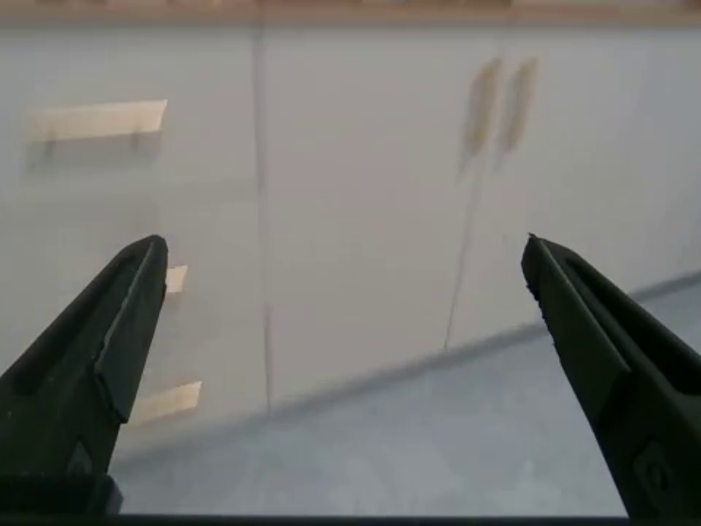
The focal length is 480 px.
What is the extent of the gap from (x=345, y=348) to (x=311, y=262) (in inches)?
8.98

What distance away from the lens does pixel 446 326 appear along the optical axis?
106.1 cm

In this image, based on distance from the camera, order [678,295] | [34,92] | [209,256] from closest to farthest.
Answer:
[34,92], [209,256], [678,295]

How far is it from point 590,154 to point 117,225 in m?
0.91

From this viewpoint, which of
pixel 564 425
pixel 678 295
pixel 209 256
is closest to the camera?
pixel 209 256

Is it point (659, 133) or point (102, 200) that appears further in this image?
point (659, 133)

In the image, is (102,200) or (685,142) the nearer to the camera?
(102,200)

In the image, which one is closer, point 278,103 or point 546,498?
point 278,103

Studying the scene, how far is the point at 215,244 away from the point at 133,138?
0.618 ft

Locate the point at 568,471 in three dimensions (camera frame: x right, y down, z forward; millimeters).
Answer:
(412, 396, 935)

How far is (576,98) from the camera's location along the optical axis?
0.90m

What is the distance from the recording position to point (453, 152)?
82.4 centimetres

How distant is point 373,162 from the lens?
75.1 cm

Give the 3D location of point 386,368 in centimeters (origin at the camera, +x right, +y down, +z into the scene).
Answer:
(7.5, 23.1, 104.6)

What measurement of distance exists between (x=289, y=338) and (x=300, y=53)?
471mm

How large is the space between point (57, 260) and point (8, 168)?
0.13 m

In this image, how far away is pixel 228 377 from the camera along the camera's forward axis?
81.9 cm

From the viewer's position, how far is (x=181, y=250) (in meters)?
0.66

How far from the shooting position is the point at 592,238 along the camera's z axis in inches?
45.87

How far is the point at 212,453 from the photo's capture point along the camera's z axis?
2.845 feet

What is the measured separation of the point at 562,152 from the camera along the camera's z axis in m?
0.96

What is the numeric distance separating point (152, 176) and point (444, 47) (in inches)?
18.08

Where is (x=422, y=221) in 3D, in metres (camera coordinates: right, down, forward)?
(0.128, -0.075, 0.869)
